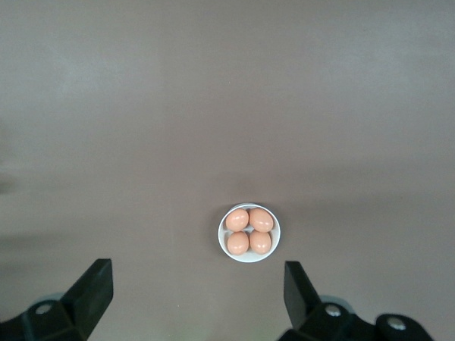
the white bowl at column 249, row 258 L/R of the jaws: right
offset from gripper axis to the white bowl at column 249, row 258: right: 7.2 centimeters / down: 17.5 centimeters
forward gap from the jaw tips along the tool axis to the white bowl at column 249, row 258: 38.4 centimeters
